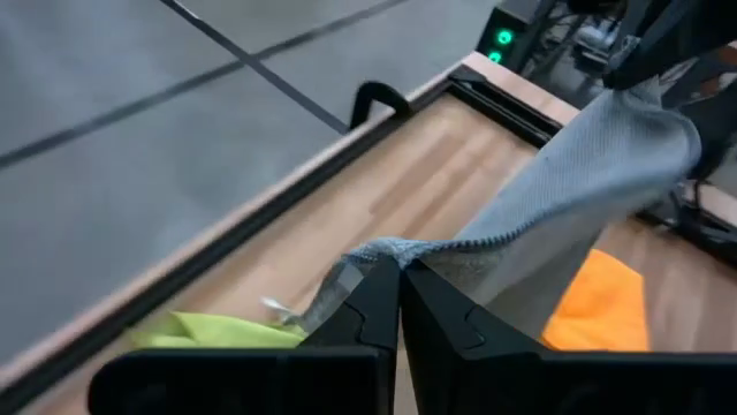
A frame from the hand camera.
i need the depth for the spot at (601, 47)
~234.2 cm
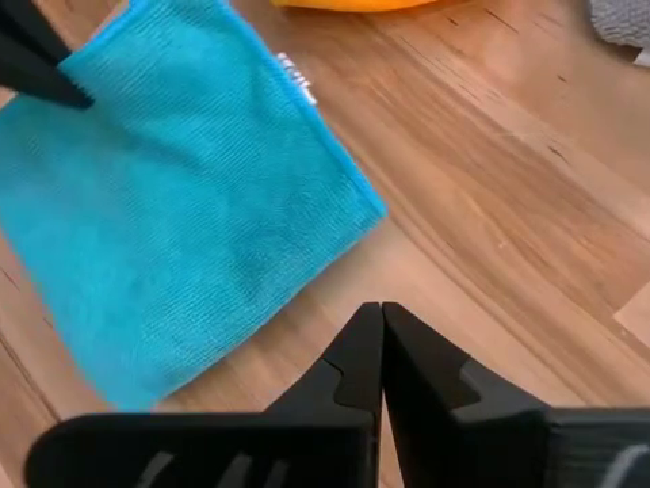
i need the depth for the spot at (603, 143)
~17.7 cm
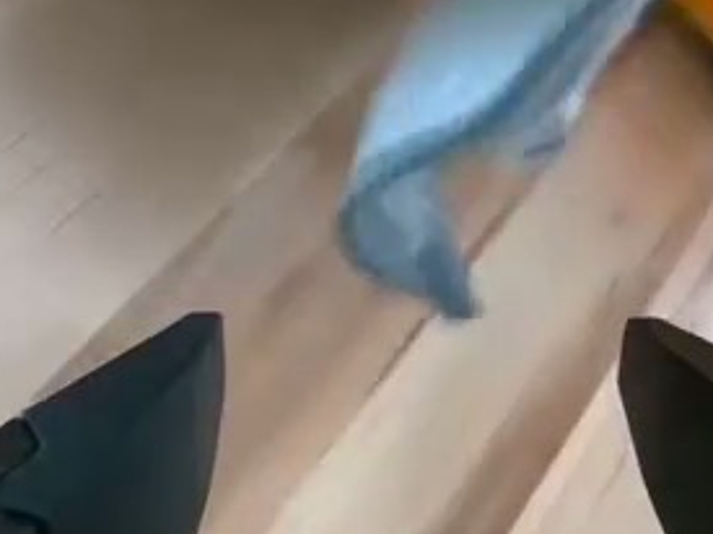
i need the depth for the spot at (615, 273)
~19.4 cm
